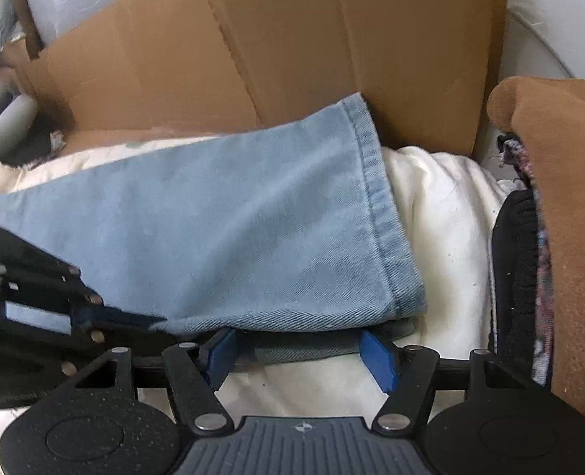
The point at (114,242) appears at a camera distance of 250 millimeters.
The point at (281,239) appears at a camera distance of 200 millimeters.
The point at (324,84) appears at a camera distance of 259 millimeters.
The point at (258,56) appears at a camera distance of 260 millimeters.
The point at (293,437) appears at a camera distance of 50 millimeters.
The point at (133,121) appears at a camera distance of 441 millimeters.
